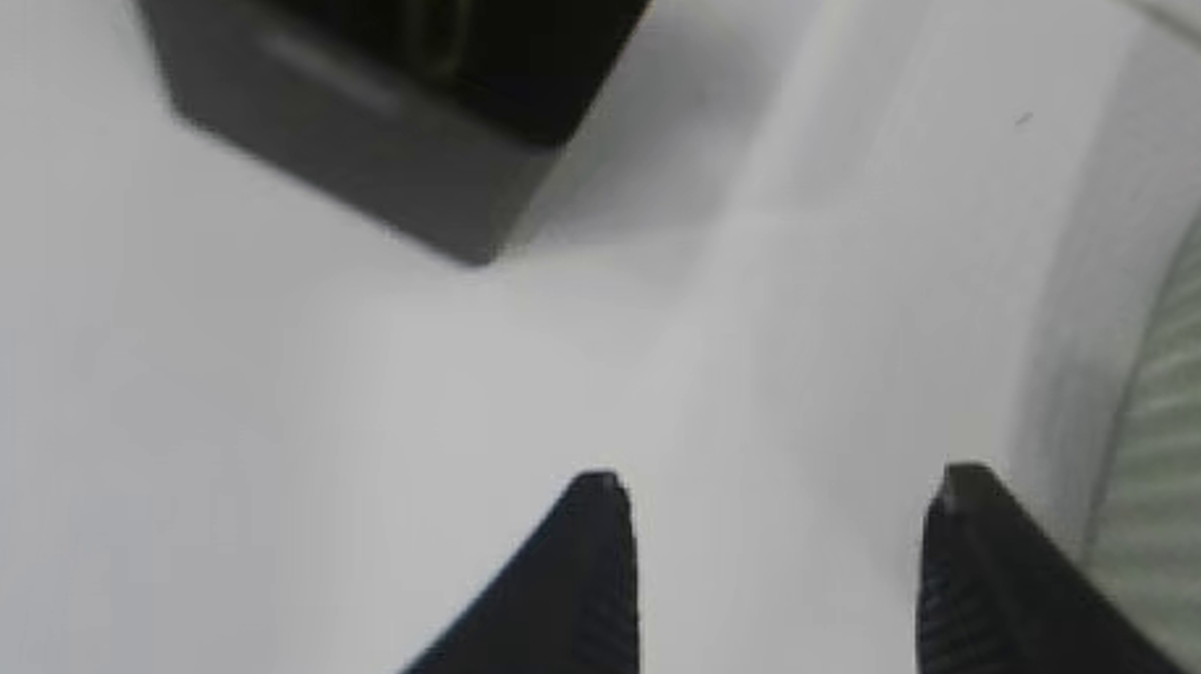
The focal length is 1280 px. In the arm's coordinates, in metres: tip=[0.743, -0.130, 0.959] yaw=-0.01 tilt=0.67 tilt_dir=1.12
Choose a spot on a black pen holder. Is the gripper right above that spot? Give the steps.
Black pen holder: at (276, 56)
Spot straight below the gripper: (509, 481)
Gap right in the picture ≈ -0.049 m
Gap up in the picture ≈ 0.068 m
Picture right, in the arm's axes = (cos(yaw), sin(yaw)) = (cos(-0.01), sin(-0.01)) = (1.000, -0.010)
Picture up, in the arm's axes = (-sin(yaw), cos(yaw)) = (0.010, 1.000)
Move = gap right * picture right + gap up * picture up = -0.049 * (1.000, -0.010) + 0.068 * (0.010, 1.000) = (-0.048, 0.068) m
Goal = tip + move = (0.743, -0.130) + (-0.048, 0.068) = (0.695, -0.062) m
Distance to move = sqrt((-0.048)^2 + 0.068^2) = 0.083 m
Lined up (within 0.02 m)? 0.083 >= 0.02, so no
